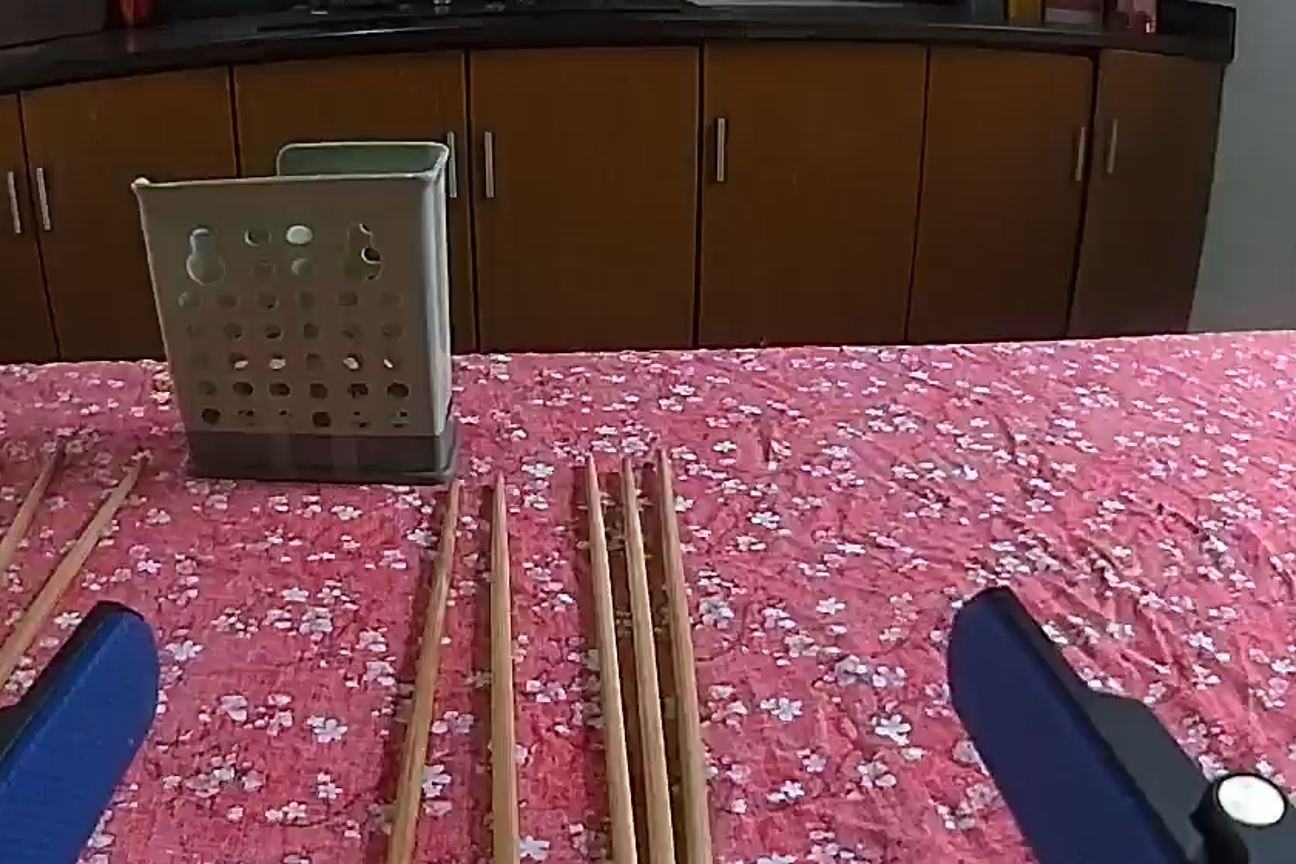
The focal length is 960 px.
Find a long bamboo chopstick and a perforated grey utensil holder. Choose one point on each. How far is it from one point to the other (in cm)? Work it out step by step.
Long bamboo chopstick: pixel (442, 579), depth: about 35.6 cm
Perforated grey utensil holder: pixel (295, 286), depth: about 39.8 cm
Difference in the image plane: about 13.3 cm
Depth difference = 39.8 - 35.6 = 4.2 cm
Straight-line distance = sqrt(difference in the image plane^2 + depth difference^2) = sqrt(13.3^2 + 4.2^2) = 13.9 cm
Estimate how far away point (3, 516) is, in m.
0.395
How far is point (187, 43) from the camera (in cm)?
147.1
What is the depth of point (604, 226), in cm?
160.6
